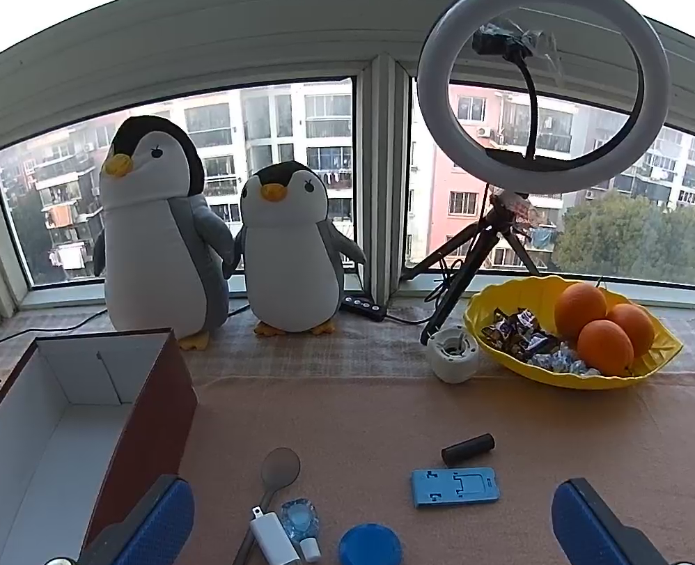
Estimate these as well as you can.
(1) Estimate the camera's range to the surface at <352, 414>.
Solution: approx. 42.9 cm
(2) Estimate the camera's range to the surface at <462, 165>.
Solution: approx. 43.3 cm
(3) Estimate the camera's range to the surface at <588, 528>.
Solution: approx. 7.4 cm
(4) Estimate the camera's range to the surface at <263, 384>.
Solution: approx. 47.0 cm
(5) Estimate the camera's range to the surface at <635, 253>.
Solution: approx. 62.5 cm
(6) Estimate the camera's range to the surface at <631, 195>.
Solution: approx. 57.7 cm
